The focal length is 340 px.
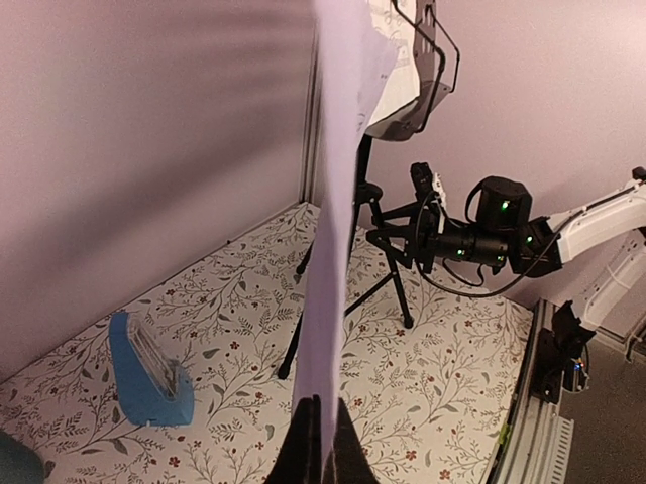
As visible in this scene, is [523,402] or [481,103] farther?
[481,103]

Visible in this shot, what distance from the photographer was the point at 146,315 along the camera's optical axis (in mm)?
604

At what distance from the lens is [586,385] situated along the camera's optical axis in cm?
52.9

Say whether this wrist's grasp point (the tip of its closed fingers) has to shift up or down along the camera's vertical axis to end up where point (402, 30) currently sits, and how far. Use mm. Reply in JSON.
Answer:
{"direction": "up", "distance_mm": 250}

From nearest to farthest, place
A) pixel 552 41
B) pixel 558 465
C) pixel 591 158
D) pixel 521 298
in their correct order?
pixel 558 465
pixel 552 41
pixel 591 158
pixel 521 298

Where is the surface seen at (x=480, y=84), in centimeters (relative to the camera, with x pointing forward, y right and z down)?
(63.4, 34.5, -32.9)

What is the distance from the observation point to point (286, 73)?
0.755 m

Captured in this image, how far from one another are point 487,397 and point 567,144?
0.533 meters

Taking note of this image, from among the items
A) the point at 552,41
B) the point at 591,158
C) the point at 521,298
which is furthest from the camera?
the point at 521,298

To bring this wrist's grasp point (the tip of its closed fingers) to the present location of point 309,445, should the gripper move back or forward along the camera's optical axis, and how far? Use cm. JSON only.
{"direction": "back", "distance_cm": 2.6}

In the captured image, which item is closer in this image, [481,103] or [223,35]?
[223,35]

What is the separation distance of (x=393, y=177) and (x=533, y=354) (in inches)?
21.38

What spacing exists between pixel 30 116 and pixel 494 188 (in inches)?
25.42

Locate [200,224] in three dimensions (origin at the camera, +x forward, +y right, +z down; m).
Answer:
(0.730, -0.265, -0.029)

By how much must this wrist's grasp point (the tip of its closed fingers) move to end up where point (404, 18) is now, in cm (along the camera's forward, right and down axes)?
(19.1, 8.2, -26.7)

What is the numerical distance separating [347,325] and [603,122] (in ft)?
2.209

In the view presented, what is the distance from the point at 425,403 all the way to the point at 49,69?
0.780 meters

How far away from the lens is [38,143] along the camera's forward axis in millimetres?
373

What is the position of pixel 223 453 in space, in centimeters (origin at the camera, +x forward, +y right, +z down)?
(41.7, -14.0, 31.2)

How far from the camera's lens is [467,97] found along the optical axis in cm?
66.3

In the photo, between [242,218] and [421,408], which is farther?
[242,218]

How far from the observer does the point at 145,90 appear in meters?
0.491

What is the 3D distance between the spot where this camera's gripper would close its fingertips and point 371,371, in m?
0.513

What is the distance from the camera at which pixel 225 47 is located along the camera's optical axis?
0.582m

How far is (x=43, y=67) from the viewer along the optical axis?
33.1 cm

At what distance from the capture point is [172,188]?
62.7cm

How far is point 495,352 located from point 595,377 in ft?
0.882
